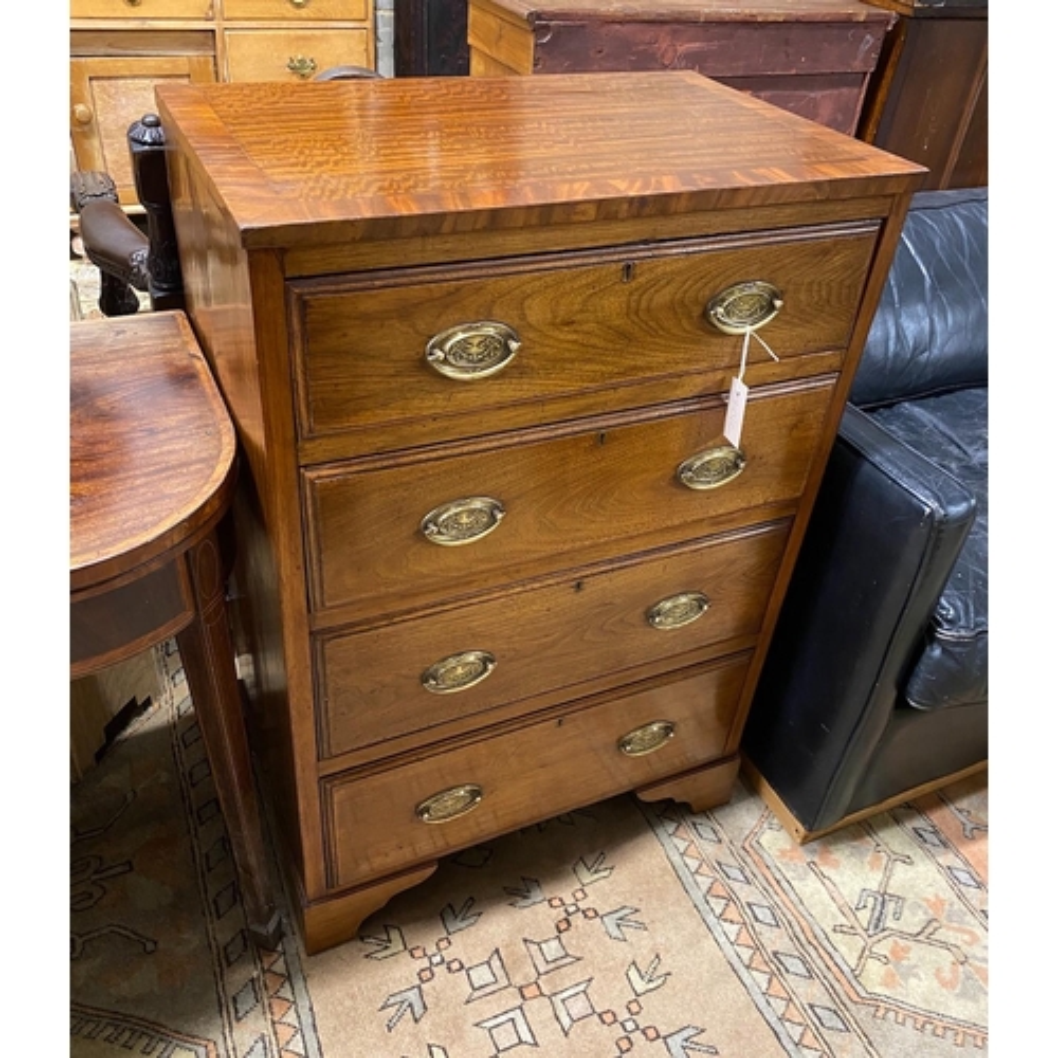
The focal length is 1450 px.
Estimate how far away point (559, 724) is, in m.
1.786
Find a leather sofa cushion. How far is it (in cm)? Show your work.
Position in the image: (970, 570)
Edges: (949, 396), (957, 705)
Size in the image = sqrt((957 - 949)^2 + (705 - 396)^2) = 309 px
Physical size: about 39.6 cm
Distance from the camera = focal length * physical size / size in the image = 1450 * 39.6 / 309 = 185.8 cm
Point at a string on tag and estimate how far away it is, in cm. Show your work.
Position in the image: (741, 392)
Edges: (728, 441), (756, 333)
Size in the image = sqrt((756 - 728)^2 + (441 - 333)^2) = 112 px
Physical size: about 11.8 cm
Distance from the camera = focal length * physical size / size in the image = 1450 * 11.8 / 112 = 152.8 cm
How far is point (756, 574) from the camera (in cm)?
177.1
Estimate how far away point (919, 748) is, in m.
1.958
